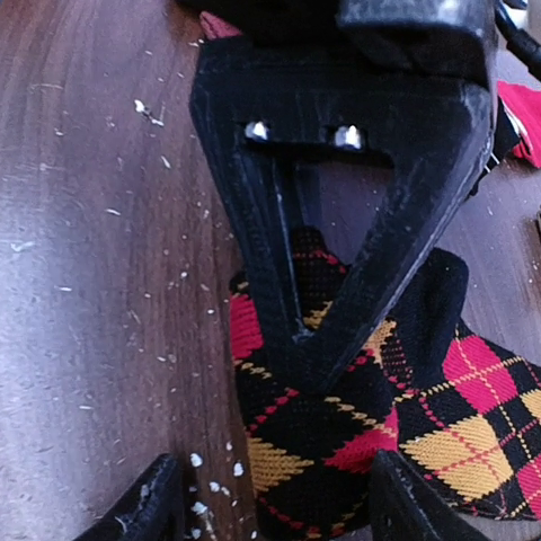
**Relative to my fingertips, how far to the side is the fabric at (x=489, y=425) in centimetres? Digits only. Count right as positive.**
8.5

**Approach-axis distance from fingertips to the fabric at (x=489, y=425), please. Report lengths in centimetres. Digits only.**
2.8

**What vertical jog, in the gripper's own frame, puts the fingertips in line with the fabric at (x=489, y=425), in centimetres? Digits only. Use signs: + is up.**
-2.0

